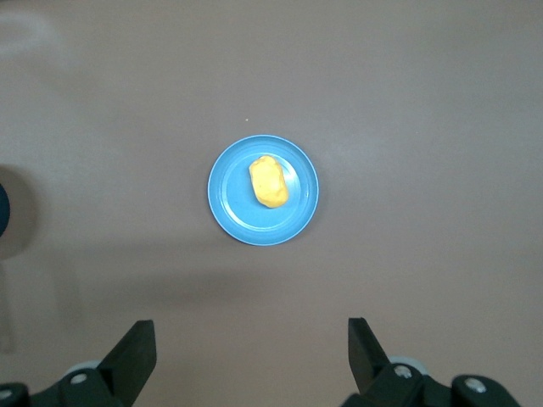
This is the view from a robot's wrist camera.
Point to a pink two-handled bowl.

I can't see the pink two-handled bowl here.

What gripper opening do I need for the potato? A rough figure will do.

I'd estimate 59mm.

